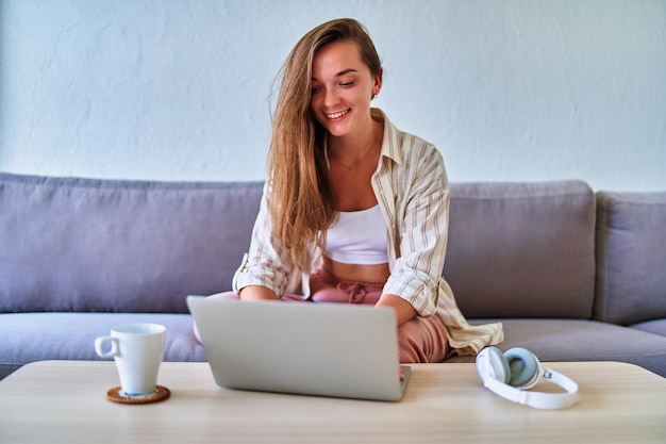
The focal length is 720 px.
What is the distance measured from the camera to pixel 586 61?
2.59m

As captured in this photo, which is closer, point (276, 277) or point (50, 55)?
point (276, 277)

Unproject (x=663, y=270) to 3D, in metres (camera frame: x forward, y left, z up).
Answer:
(2.28, -1.04, -0.15)

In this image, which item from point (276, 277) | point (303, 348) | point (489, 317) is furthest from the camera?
point (489, 317)

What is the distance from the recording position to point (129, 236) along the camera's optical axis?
223 cm

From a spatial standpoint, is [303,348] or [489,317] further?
[489,317]

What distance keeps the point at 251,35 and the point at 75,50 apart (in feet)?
2.00

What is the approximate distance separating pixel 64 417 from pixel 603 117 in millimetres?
2211

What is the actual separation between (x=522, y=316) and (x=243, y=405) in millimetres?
1438

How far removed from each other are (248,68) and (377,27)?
18.7 inches

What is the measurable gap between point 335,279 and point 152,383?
907 millimetres

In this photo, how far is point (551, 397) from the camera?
3.40 ft

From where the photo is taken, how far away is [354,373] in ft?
3.42

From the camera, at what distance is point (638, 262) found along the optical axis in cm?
228

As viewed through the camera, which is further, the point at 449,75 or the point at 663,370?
the point at 449,75

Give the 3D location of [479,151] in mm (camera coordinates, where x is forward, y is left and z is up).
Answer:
(2582, -524, 252)

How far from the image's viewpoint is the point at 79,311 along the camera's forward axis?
7.26ft

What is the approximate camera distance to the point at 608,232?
2.35 m

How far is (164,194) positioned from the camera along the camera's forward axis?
7.52 feet

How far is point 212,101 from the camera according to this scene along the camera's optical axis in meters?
2.52

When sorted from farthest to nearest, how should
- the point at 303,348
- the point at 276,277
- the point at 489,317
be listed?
the point at 489,317
the point at 276,277
the point at 303,348

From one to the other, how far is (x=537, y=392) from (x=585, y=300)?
1.31 meters

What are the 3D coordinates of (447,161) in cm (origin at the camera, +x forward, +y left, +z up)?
(258, -41, 22)
